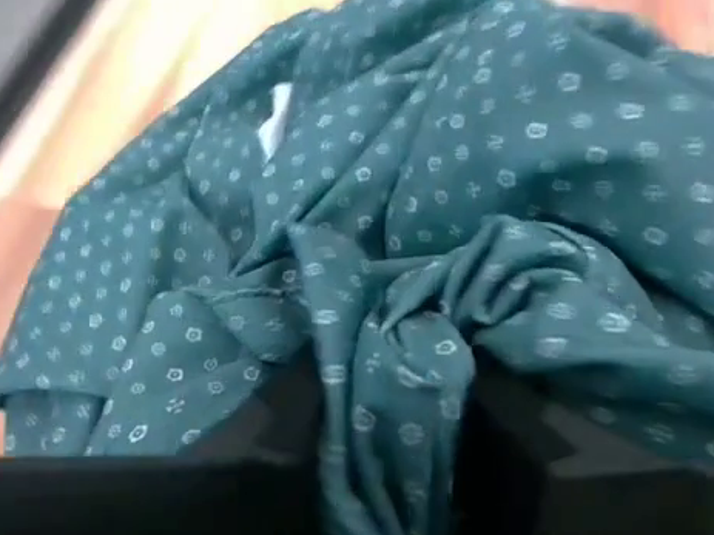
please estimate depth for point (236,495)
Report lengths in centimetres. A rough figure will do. 3 centimetres.
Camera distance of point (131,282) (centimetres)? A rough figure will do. 13 centimetres.
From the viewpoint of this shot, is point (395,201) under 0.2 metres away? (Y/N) Y.
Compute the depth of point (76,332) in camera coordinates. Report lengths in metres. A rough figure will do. 0.12 metres.
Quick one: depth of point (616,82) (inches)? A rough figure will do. 4 inches.
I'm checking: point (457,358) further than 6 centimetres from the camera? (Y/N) Y.
